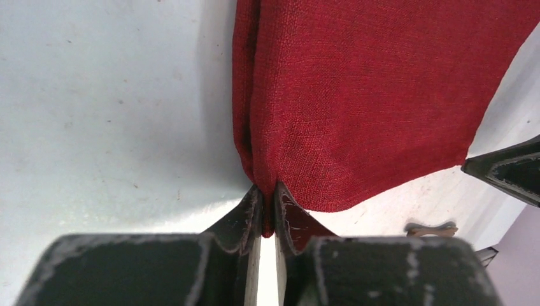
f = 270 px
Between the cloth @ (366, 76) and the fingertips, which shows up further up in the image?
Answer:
the cloth @ (366, 76)
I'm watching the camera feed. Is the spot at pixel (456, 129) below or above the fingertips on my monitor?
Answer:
above
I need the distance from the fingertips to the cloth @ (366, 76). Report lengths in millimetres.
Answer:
82
